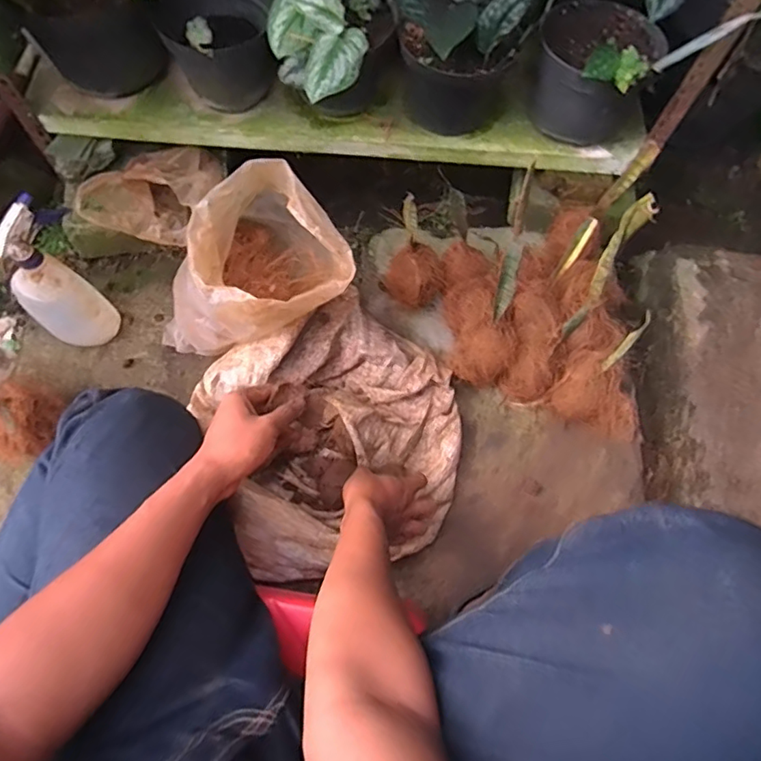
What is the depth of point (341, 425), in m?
0.711
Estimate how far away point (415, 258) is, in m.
0.810
